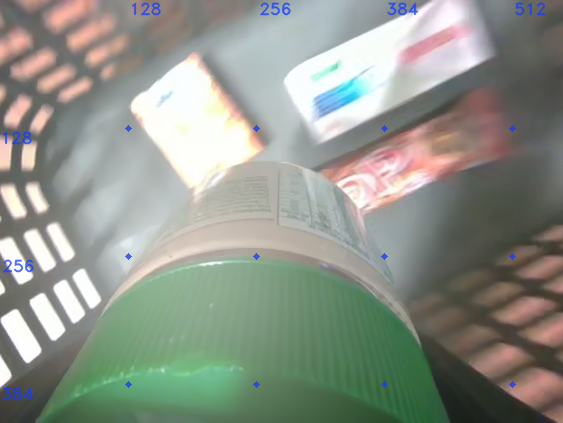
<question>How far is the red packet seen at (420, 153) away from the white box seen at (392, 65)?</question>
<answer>6.3 cm</answer>
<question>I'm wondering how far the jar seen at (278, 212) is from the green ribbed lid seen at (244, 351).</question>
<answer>3.7 cm</answer>
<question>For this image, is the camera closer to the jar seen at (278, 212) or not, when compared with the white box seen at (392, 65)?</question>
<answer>yes</answer>
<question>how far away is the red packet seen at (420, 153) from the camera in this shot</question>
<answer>27.1 cm</answer>
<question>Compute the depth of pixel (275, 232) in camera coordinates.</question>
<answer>7.8 cm</answer>
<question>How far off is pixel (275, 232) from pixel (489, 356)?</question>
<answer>18.9 cm</answer>
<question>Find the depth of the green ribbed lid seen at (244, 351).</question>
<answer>5.4 cm</answer>
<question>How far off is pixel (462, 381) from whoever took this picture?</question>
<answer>6.9 cm</answer>
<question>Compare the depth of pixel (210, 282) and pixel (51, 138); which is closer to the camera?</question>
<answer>pixel (210, 282)</answer>
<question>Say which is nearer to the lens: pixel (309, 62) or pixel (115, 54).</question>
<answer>pixel (115, 54)</answer>
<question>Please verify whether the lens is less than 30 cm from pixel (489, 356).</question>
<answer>yes</answer>
